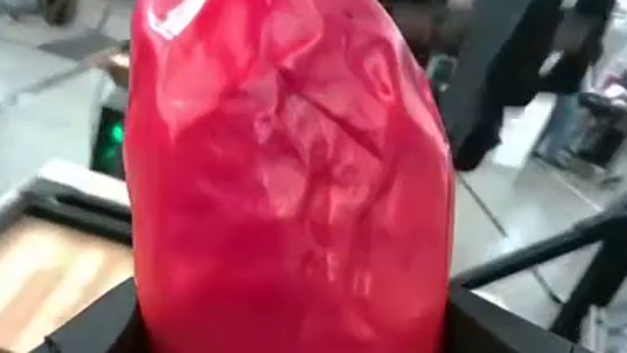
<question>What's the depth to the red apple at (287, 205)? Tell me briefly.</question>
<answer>Close to 8 cm.</answer>
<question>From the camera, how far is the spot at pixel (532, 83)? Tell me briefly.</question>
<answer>It's 27 cm away.</answer>
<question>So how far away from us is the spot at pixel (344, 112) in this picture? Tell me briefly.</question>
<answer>That's 8 cm.</answer>
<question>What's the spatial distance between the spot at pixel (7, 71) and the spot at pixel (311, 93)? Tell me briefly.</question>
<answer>The distance is about 435 cm.</answer>
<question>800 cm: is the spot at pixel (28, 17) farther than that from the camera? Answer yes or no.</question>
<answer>no</answer>
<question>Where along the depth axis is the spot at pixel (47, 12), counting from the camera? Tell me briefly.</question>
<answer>Approximately 508 cm.</answer>
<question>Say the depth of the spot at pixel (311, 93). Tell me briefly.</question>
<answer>The depth is 8 cm.</answer>
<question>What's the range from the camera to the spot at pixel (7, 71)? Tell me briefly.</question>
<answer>Approximately 373 cm.</answer>
